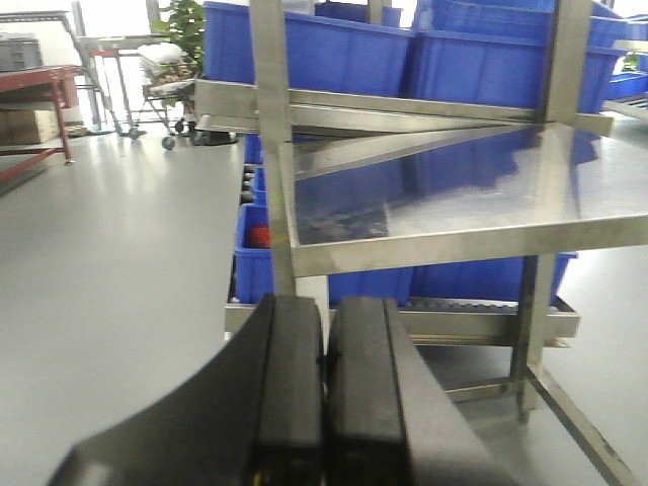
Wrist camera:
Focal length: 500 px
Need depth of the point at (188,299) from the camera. Looks like 188.8 centimeters.
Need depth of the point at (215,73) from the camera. Looks like 105.6 centimeters.
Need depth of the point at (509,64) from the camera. Looks like 106.1 centimeters.
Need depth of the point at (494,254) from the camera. Looks like 54.6 centimeters.
